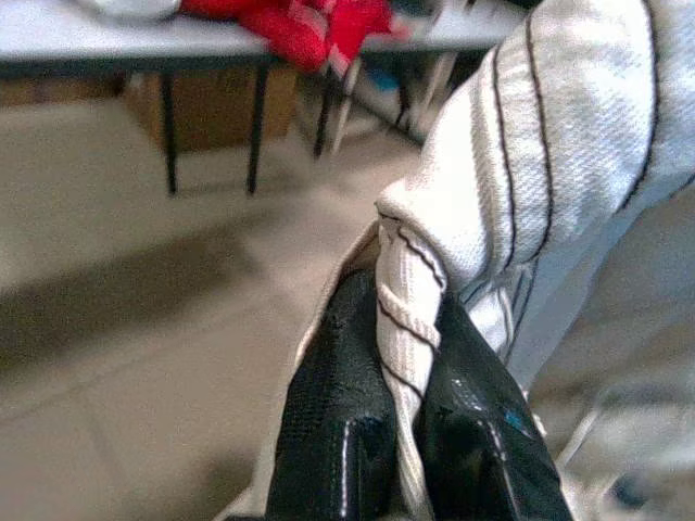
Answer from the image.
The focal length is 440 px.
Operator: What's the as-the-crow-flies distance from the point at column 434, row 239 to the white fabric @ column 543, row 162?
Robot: 2.4 centimeters
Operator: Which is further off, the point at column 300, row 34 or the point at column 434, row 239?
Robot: the point at column 300, row 34
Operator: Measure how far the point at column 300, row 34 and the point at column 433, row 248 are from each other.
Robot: 41.0 centimeters
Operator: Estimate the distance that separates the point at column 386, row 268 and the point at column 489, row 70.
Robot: 4.2 centimeters
